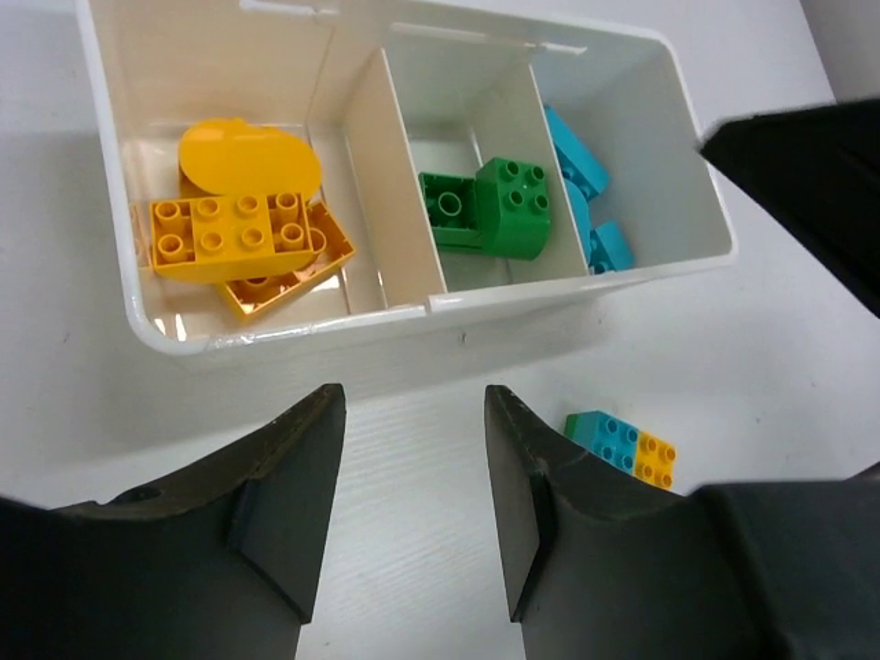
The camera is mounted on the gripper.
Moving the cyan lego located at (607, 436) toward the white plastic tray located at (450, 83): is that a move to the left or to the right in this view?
left
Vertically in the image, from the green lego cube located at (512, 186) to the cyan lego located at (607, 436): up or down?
down
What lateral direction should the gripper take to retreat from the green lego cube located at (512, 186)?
left
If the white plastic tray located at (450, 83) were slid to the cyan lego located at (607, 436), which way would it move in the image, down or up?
down
